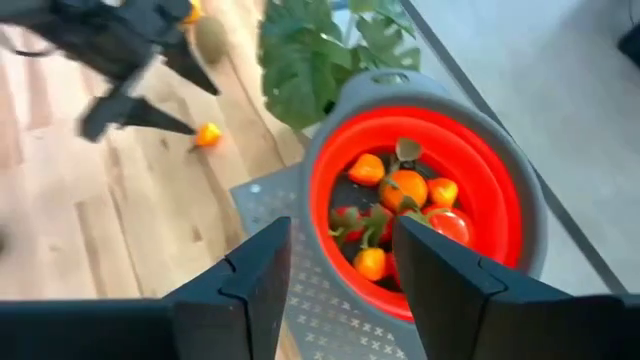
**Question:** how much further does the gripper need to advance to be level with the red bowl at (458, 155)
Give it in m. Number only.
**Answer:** 0.203

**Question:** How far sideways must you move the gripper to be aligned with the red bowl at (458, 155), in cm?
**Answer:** 12.3 right

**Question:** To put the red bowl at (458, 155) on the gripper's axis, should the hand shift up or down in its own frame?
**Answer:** down

